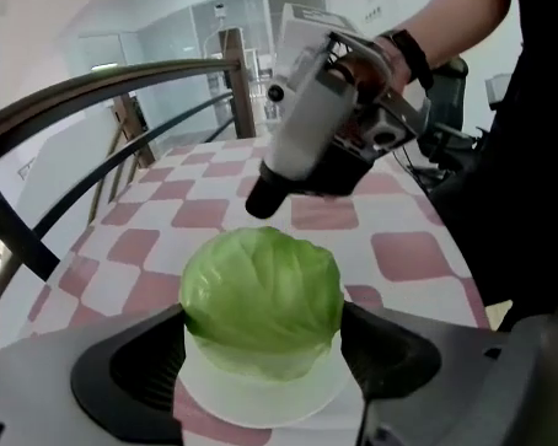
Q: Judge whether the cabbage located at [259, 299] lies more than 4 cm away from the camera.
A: Yes
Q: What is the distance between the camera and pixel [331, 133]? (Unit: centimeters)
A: The camera is 8.5 cm from pixel [331, 133].
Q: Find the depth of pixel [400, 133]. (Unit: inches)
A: 4.9 in or so.
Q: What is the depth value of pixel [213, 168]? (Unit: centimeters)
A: It's about 35.6 cm away.
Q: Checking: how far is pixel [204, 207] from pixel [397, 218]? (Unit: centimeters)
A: Best guess: 26.6 cm.
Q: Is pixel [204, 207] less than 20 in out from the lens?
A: Yes
